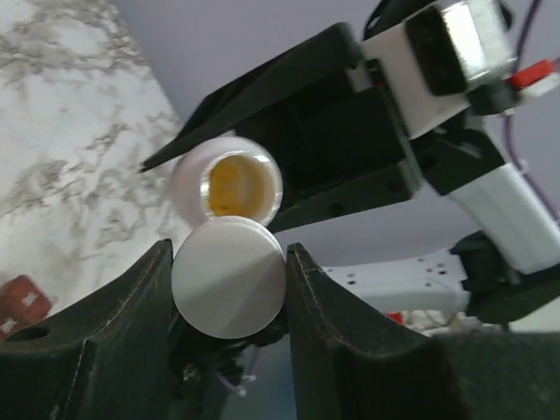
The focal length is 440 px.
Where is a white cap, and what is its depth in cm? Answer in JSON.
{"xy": [229, 264], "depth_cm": 14.1}
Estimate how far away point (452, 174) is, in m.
0.330
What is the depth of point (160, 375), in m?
0.112
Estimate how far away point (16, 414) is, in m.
0.050
